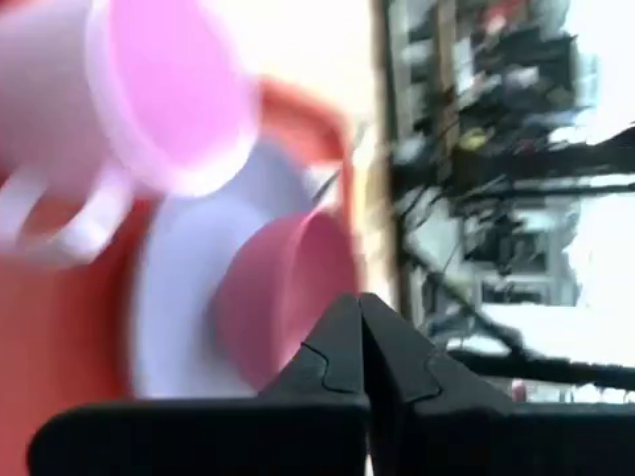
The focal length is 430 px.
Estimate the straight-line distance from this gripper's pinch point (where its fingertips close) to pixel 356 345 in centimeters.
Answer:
3.3

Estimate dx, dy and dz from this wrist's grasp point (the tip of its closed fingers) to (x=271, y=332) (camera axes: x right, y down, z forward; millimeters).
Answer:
(-37, 33, 129)

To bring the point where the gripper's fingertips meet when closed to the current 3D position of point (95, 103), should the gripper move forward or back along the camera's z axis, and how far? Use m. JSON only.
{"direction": "forward", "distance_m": 0.024}

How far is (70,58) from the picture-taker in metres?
0.13

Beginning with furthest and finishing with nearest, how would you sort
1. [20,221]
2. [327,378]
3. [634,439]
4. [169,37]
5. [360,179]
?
[360,179]
[169,37]
[20,221]
[327,378]
[634,439]

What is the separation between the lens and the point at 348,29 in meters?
0.60

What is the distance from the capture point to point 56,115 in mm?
143

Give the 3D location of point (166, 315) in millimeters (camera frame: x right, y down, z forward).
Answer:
(-94, 48, 267)

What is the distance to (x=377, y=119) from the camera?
71.2 centimetres

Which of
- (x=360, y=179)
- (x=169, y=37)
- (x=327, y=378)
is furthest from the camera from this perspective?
(x=360, y=179)

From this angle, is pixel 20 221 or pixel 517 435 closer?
pixel 517 435

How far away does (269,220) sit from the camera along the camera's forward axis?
37.7 centimetres

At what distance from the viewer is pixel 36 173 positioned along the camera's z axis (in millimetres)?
162

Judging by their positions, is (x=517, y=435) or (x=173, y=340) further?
(x=173, y=340)

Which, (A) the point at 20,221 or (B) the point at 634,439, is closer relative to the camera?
(B) the point at 634,439

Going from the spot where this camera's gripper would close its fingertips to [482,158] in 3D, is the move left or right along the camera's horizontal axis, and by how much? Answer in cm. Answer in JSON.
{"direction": "right", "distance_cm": 26.4}

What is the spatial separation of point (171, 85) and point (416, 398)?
0.654 feet

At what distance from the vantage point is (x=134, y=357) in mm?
230

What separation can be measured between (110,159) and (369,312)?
0.11 meters

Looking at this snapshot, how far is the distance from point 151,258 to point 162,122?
0.08 metres

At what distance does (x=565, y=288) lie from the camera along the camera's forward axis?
332.7cm

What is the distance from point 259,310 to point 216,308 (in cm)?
8.0

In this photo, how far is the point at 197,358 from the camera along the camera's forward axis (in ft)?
0.96

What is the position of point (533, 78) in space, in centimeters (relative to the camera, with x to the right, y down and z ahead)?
(149.4, -110.1, 292.6)

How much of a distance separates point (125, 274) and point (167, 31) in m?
0.13

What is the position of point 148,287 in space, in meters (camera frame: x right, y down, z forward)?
(-0.099, 0.029, 0.252)

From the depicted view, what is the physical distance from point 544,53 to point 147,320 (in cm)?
338.1
